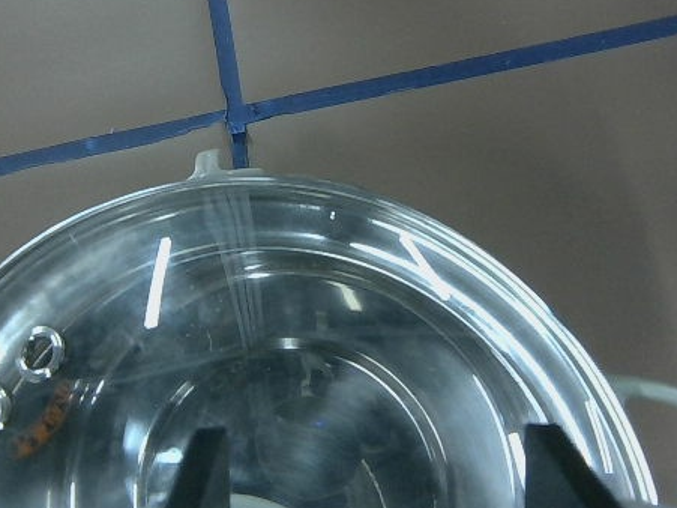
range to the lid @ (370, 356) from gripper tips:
0.126 m
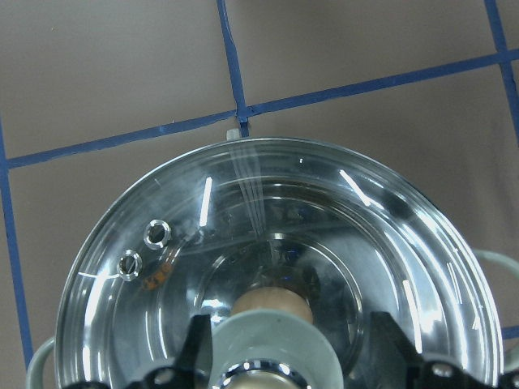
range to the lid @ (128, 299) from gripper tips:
0.122 m
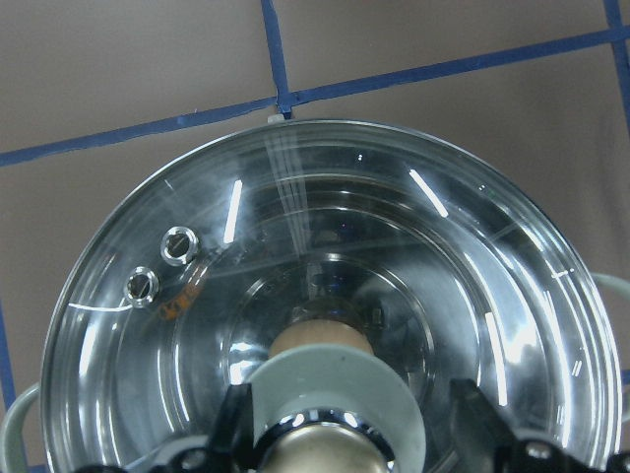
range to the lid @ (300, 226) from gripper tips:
0.096 m
